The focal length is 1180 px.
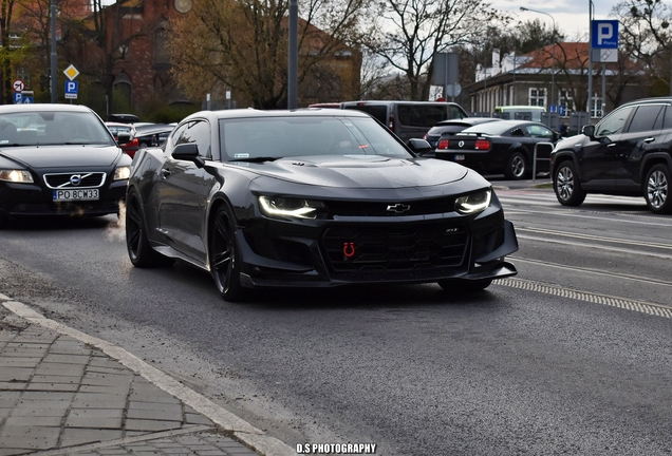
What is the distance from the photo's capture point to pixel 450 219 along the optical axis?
790cm

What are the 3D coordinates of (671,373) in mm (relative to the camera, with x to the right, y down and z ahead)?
(1661, 719, 5824)

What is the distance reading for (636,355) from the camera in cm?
629

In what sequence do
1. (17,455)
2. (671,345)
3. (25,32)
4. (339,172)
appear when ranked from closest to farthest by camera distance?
1. (17,455)
2. (671,345)
3. (339,172)
4. (25,32)

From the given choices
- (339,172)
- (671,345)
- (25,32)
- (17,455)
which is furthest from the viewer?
(25,32)

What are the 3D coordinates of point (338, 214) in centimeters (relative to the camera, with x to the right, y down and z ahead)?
(2, -9, 772)

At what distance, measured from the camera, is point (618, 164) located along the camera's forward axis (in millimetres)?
18359

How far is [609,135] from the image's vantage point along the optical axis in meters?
18.8

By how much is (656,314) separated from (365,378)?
2725mm

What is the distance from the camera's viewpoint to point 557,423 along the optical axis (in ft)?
16.0

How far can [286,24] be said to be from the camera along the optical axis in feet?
189

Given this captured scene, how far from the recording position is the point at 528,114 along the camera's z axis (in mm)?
62500

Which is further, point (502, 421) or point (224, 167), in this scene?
point (224, 167)

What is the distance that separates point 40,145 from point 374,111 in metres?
16.7

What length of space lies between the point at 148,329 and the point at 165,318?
0.45m

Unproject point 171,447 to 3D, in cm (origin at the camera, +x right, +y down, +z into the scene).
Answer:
(-59, 78, 421)

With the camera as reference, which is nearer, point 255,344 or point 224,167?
point 255,344

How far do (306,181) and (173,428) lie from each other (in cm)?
361

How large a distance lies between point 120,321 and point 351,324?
153 cm

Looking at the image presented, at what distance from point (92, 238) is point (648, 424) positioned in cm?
949

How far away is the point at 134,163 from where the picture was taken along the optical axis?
1100cm

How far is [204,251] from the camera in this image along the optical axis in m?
8.73
